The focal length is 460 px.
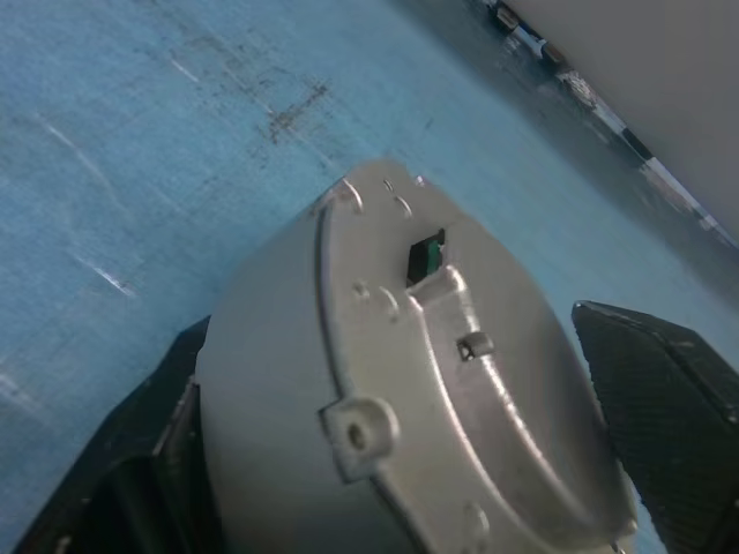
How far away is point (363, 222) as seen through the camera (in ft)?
0.247

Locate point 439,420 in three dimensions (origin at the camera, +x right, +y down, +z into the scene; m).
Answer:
(0.009, 0.020, 0.063)

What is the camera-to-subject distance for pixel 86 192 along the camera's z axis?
0.324 ft

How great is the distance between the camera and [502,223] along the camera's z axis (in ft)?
0.685

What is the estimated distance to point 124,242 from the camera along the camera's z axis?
0.319 feet

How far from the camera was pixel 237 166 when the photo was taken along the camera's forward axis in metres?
0.130

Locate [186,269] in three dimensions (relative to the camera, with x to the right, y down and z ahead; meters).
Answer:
(-0.041, -0.002, 0.103)

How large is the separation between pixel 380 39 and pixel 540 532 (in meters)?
0.253

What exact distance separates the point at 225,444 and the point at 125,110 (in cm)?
9.6

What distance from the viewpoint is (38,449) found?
7.2 cm

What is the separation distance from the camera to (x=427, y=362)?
0.220 ft

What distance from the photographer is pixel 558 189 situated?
0.278 metres

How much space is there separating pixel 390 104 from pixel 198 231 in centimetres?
13.3

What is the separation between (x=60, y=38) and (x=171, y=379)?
4.23 inches

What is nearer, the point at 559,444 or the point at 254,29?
the point at 559,444

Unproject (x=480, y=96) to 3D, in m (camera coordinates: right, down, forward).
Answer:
(0.071, -0.119, 0.296)

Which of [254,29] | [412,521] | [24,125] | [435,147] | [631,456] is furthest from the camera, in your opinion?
[435,147]

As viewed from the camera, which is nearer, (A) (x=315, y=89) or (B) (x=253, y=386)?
(B) (x=253, y=386)

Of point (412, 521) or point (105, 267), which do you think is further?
point (105, 267)

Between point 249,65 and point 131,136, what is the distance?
6.6 cm

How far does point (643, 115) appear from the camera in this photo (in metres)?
0.504

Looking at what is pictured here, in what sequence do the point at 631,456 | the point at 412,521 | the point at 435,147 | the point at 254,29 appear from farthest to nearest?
1. the point at 435,147
2. the point at 254,29
3. the point at 631,456
4. the point at 412,521

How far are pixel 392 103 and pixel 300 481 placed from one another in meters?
0.187
